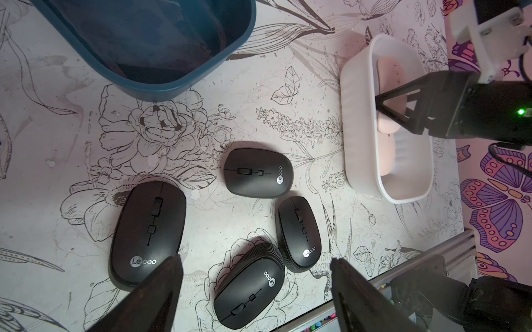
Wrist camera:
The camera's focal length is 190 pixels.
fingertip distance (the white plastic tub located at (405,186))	36 centimetres
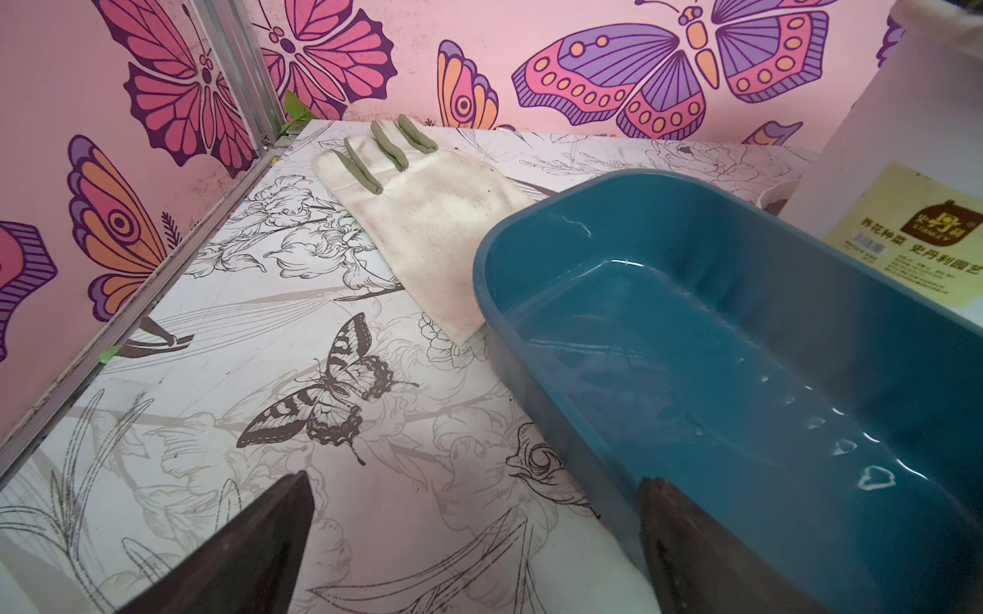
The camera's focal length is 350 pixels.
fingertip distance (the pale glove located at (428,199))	23 centimetres
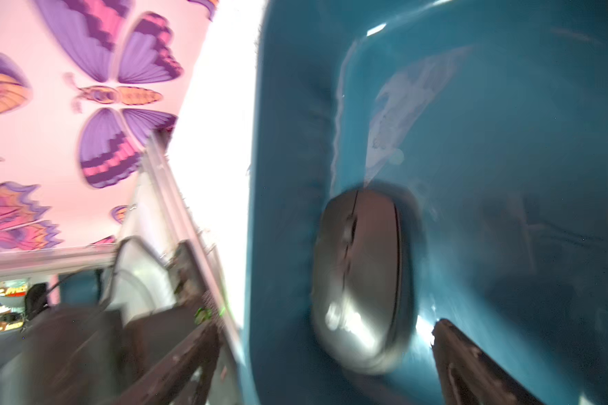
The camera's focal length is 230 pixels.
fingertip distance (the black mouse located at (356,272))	4 centimetres
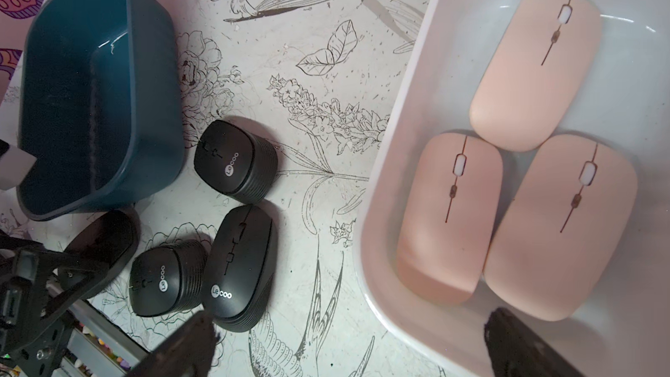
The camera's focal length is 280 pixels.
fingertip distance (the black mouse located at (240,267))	16 centimetres
